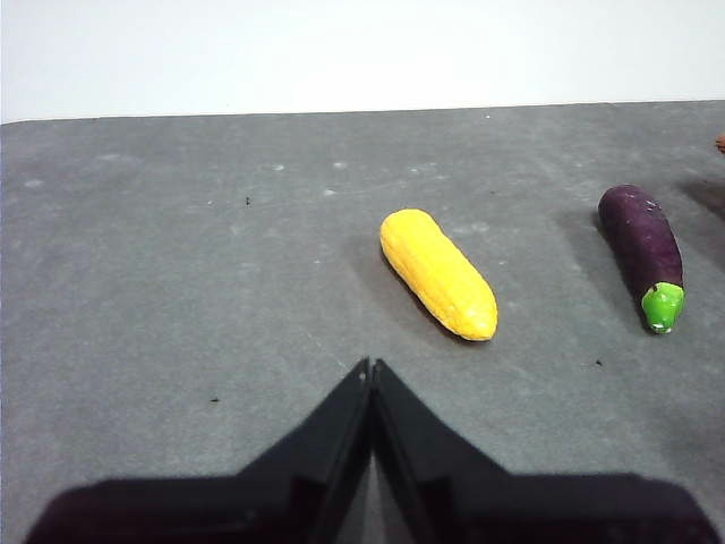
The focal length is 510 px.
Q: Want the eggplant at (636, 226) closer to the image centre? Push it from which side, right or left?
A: right
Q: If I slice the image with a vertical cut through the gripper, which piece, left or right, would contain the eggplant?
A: right
